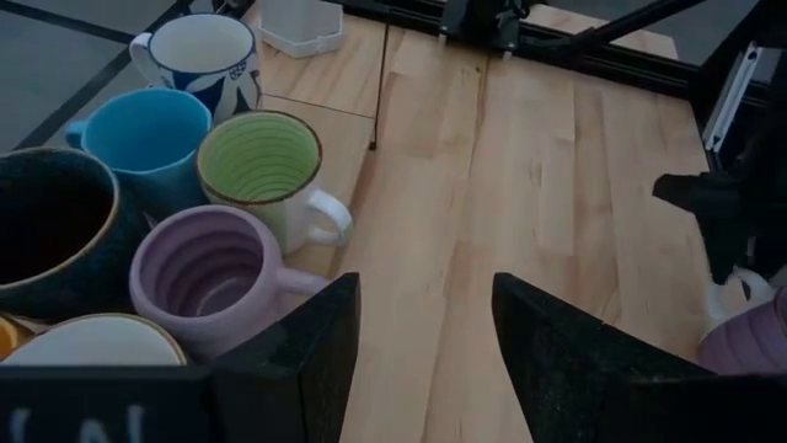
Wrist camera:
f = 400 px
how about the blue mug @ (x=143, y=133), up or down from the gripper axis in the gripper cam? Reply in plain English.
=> Camera frame says up.
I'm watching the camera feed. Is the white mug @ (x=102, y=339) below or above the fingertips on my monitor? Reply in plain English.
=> In the picture, the white mug @ (x=102, y=339) is below the fingertips.
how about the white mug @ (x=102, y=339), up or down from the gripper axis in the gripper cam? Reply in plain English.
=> Camera frame says down.
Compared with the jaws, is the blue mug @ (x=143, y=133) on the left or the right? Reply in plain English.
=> Left, as far as I can tell.
